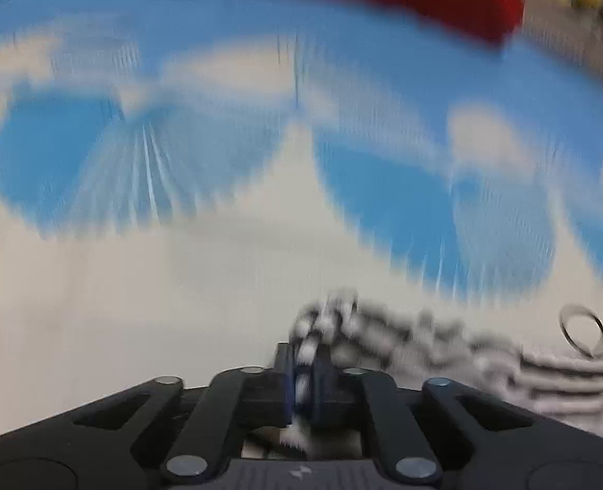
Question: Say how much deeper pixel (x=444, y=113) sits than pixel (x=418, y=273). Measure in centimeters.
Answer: 15.1 centimeters

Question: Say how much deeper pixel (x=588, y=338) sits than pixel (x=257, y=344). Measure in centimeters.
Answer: 5.6 centimeters

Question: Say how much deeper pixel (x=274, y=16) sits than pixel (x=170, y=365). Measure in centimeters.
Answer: 28.5 centimeters

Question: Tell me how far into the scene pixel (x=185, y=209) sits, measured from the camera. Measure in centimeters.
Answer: 24.9 centimeters

